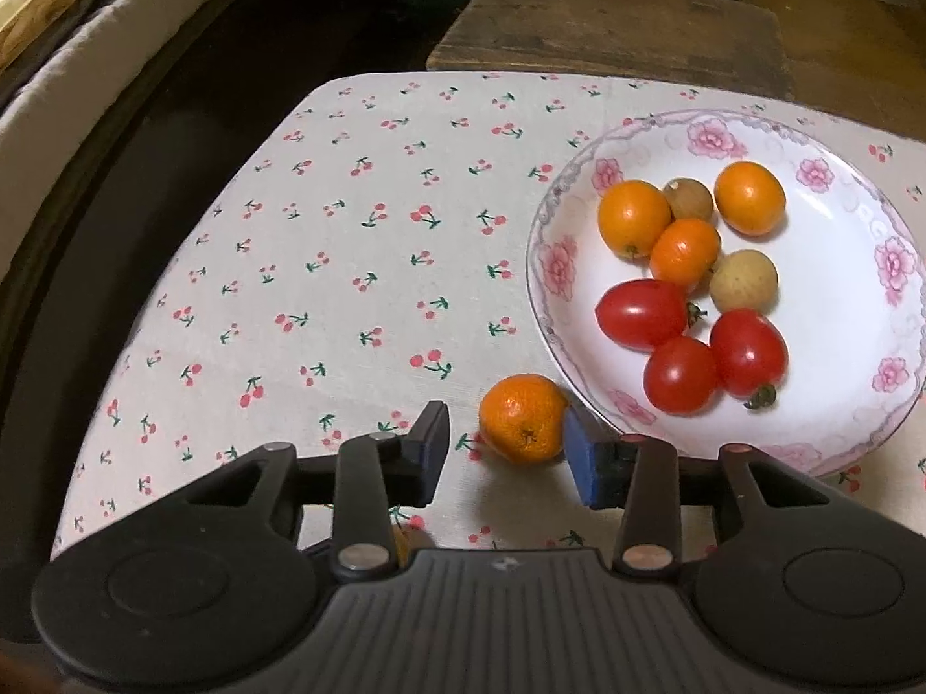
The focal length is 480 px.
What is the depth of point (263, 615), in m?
0.041
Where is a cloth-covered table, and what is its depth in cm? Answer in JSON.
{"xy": [338, 240], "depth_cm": 25.7}
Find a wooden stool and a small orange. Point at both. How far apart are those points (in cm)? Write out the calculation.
Wooden stool: pixel (610, 26), depth ≈ 33.1 cm
Small orange: pixel (523, 419), depth ≈ 16.1 cm
Offset in the image plane ≈ 26.9 cm
Depth offset = 33.1 - 16.1 = 17.0 cm
Distance = sqrt(offset in the image plane^2 + depth offset^2) = sqrt(26.9^2 + 17.0^2) = 31.8 cm
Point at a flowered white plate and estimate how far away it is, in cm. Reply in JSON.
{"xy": [915, 305], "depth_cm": 15.6}
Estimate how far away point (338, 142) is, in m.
0.305
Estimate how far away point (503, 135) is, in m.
0.283
